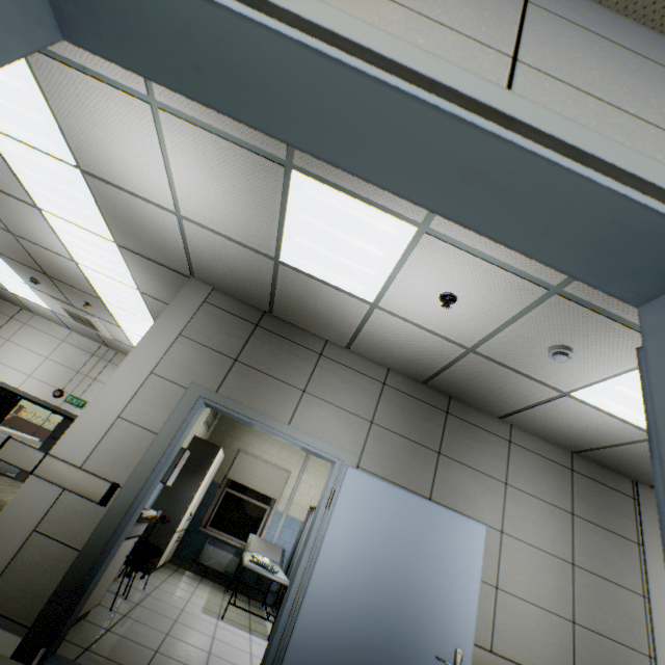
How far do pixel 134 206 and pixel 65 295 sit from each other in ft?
13.9

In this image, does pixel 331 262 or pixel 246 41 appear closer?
pixel 246 41

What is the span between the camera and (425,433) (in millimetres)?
3713

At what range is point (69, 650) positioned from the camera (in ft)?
8.55

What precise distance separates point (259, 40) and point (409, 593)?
3.64 metres

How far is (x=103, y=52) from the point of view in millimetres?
750

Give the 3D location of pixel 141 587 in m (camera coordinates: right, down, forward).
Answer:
(-2.64, 3.53, 4.60)

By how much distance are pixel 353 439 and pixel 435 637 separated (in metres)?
1.70

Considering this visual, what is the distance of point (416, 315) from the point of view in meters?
3.02

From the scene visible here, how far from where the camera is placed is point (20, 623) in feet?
7.77

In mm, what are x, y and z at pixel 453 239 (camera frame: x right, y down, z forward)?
(823, -632, 2260)

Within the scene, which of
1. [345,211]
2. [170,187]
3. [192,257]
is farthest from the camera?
[192,257]

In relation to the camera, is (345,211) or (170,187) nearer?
(345,211)

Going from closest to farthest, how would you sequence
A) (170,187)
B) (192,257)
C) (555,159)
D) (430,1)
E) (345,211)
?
(555,159) < (430,1) < (345,211) < (170,187) < (192,257)

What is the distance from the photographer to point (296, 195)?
2424 mm

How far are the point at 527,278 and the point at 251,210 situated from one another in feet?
7.01

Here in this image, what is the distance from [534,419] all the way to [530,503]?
0.90 metres

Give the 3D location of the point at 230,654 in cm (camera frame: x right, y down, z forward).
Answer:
(-117, 367, 379)

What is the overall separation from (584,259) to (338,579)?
3.10 meters

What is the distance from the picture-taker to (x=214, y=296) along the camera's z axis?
3.91m

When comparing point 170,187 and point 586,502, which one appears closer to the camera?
point 170,187

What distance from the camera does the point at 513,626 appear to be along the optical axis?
3.05 meters

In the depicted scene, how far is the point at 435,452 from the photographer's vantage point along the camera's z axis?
11.9 ft
